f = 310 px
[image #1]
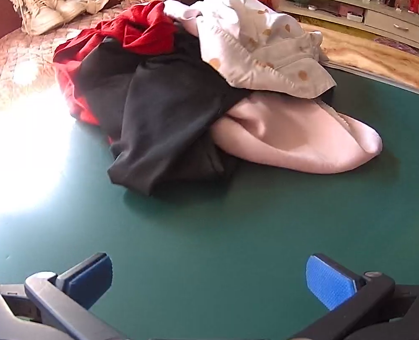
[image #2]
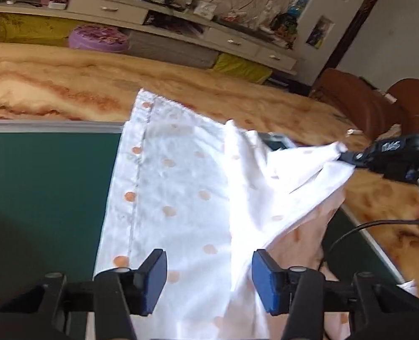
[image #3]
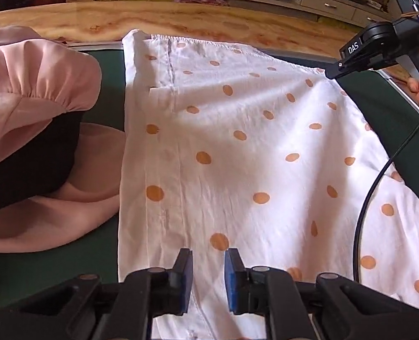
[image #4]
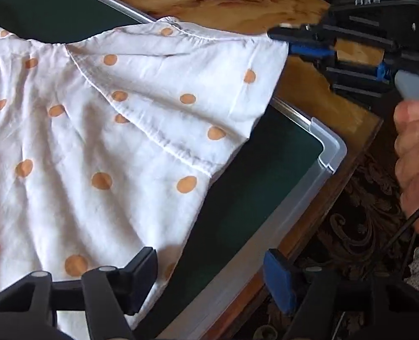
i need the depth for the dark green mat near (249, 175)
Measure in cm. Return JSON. {"answer_cm": 22.4}
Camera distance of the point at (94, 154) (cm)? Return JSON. {"answer_cm": 19.4}
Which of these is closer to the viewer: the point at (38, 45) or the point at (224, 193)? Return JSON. {"answer": "point at (224, 193)"}
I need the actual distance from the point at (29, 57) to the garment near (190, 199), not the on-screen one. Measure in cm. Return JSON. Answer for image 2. {"answer_cm": 36.9}
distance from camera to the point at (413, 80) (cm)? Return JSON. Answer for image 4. {"answer_cm": 18.7}
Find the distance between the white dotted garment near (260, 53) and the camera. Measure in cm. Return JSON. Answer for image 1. {"answer_cm": 34.2}
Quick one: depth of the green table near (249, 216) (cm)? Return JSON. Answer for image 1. {"answer_cm": 26.2}
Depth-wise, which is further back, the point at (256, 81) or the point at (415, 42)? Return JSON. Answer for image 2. {"answer": "point at (415, 42)"}
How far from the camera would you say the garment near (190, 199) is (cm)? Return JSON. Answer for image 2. {"answer_cm": 30.7}
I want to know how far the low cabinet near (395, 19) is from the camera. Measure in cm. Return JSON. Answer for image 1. {"answer_cm": 151.1}
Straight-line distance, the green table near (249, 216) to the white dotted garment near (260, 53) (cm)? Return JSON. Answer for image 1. {"answer_cm": 19.5}
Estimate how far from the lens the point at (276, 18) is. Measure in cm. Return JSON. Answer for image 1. {"answer_cm": 38.1}
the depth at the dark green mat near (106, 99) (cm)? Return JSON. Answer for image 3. {"answer_cm": 30.3}
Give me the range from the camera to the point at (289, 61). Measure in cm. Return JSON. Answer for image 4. {"answer_cm": 36.9}
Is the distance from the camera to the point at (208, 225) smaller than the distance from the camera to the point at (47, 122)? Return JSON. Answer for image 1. {"answer": true}
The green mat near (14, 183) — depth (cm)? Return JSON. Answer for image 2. {"answer_cm": 23.0}
